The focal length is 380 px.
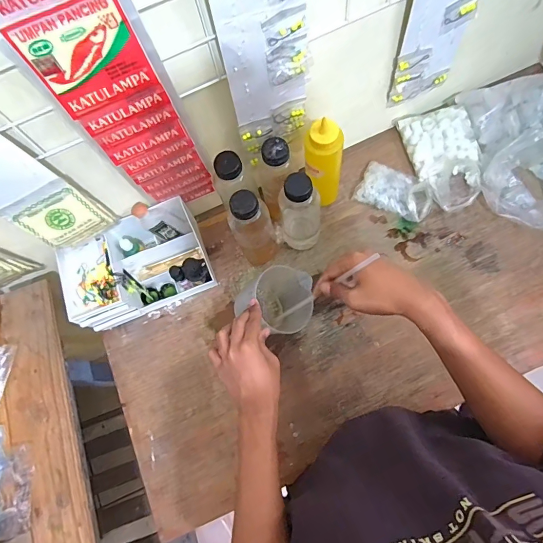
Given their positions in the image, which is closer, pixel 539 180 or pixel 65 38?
pixel 65 38

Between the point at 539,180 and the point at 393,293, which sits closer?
the point at 393,293

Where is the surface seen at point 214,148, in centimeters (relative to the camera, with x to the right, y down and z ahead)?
(-8.6, -18.5, 57.9)

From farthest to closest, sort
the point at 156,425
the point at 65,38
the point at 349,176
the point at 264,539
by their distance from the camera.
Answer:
the point at 349,176 → the point at 156,425 → the point at 264,539 → the point at 65,38

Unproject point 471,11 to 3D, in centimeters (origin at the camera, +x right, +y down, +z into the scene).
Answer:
(26.9, -35.0, 51.6)

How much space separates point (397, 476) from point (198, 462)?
0.405 metres

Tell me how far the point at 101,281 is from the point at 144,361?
0.160 meters

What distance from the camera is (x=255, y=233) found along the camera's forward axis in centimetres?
59.3

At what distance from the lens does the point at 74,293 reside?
630 mm

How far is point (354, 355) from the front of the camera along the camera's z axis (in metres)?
0.642

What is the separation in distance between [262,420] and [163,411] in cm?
25.2

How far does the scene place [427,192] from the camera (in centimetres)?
69.2

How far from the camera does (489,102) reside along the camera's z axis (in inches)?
27.01

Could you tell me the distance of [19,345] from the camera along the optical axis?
607 millimetres

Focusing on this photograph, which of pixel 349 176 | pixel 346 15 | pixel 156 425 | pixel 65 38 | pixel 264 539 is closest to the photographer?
pixel 65 38

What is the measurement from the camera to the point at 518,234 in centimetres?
67.4

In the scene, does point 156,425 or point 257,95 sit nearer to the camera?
point 257,95

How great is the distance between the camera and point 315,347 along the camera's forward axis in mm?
649

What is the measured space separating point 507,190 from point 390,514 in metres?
0.594

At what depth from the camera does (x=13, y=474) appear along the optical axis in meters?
0.553

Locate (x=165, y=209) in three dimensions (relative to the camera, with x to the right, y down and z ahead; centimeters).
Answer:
(-18.5, -10.8, 66.9)

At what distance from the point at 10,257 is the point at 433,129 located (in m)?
0.745

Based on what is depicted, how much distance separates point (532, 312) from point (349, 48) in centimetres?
50.0
